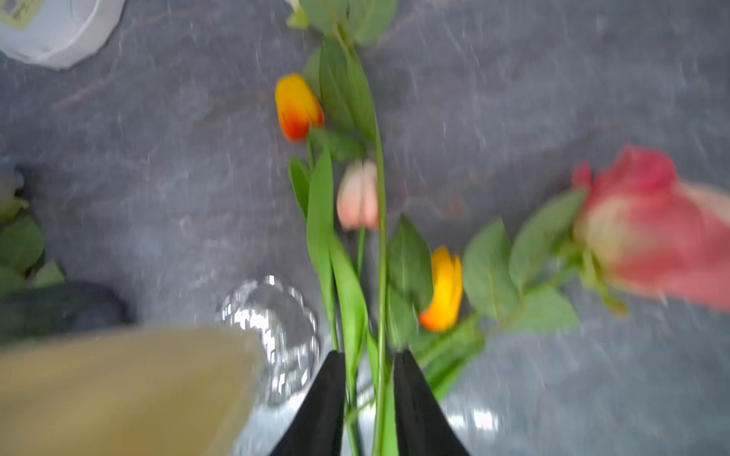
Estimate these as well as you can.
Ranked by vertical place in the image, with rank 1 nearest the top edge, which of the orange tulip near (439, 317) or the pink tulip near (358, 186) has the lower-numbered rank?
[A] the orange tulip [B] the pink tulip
[B] the pink tulip

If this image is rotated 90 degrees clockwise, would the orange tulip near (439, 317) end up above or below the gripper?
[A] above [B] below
[B] below

